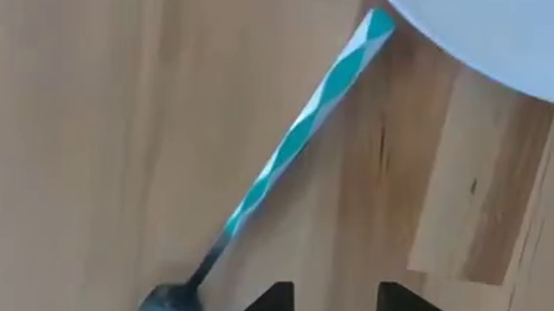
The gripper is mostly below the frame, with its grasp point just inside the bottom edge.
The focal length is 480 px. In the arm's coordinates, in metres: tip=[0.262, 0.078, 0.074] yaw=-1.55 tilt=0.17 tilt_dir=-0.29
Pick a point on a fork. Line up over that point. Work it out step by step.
Fork: pixel (254, 205)
Spot straight below the gripper: (315, 229)
Gap right in the image ~ -0.025 m
Gap up in the image ~ 0.012 m
Image right, in the arm's axes = (cos(yaw), sin(yaw)) = (cos(-1.55), sin(-1.55)) = (0.021, -1.000)
Image up, in the arm's axes = (-sin(yaw), cos(yaw)) = (1.000, 0.021)
Move = gap right * image right + gap up * image up = -0.025 * (0.021, -1.000) + 0.012 * (1.000, 0.021) = (0.011, 0.025) m
Goal = tip + move = (0.262, 0.078) + (0.011, 0.025) = (0.273, 0.103) m
Length of the move = sqrt(0.011**2 + 0.025**2) = 0.027 m
Lined up before the move (within 0.02 m)? 0.027 >= 0.02, so no
